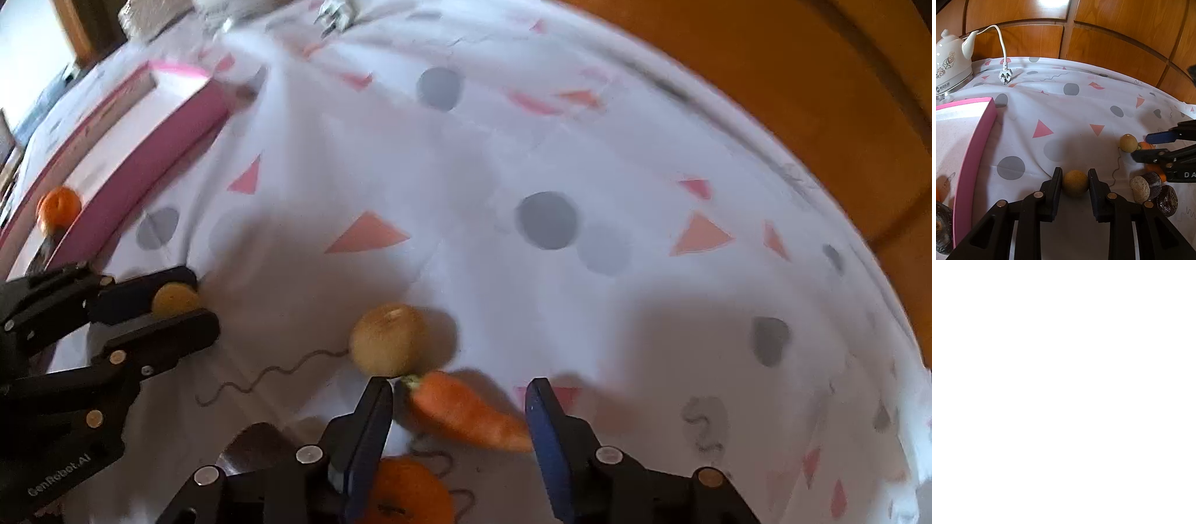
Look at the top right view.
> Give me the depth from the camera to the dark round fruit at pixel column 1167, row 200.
About 8.6 cm.
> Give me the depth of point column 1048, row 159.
About 12.9 cm.
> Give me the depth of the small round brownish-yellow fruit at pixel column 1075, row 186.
About 9.7 cm.
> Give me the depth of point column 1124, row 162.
About 14.4 cm.
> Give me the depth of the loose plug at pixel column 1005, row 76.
About 24.1 cm.
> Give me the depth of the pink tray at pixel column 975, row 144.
About 9.9 cm.
